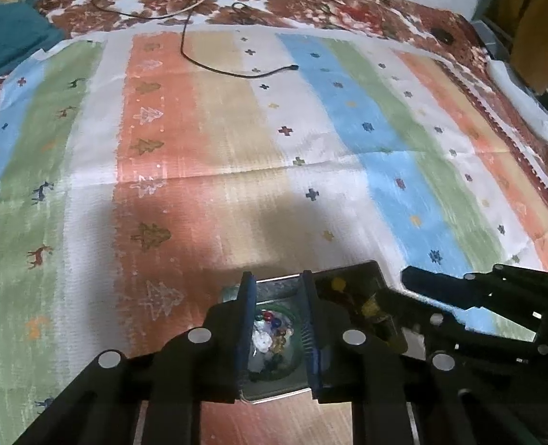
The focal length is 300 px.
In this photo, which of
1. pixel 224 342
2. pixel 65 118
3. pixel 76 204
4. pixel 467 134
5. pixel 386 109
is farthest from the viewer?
pixel 467 134

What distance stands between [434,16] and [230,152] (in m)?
1.08

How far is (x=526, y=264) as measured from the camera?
376 mm

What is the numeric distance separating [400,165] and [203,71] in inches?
14.25

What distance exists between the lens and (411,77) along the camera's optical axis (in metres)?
0.61

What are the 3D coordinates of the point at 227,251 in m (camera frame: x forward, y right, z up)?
(0.301, -0.048, -0.030)

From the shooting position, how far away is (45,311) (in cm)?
22.0

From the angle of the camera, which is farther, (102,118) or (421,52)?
(421,52)

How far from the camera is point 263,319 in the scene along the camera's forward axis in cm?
26.7

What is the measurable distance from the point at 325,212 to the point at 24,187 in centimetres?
39.1

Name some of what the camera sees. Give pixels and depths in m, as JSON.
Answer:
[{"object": "brown floral sheet", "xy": [321, 4], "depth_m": 0.697}]

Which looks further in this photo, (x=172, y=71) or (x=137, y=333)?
(x=172, y=71)

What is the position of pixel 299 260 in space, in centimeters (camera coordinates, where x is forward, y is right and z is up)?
(31.3, 2.7, -4.1)

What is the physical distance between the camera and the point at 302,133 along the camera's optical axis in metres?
0.41

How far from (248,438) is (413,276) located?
192 mm

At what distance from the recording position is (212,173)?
347mm

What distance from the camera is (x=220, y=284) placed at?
0.923 ft

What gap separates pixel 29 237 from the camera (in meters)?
0.25
